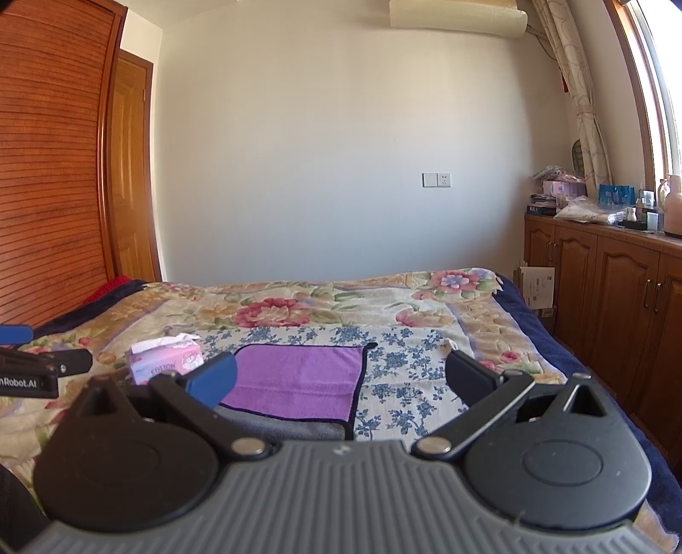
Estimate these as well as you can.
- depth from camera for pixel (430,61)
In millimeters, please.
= 1596
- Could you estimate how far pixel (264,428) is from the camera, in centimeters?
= 40
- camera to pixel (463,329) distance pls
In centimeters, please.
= 77
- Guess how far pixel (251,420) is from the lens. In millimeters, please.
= 416
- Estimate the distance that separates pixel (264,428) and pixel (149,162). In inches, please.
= 87
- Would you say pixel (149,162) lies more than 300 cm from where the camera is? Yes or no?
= No
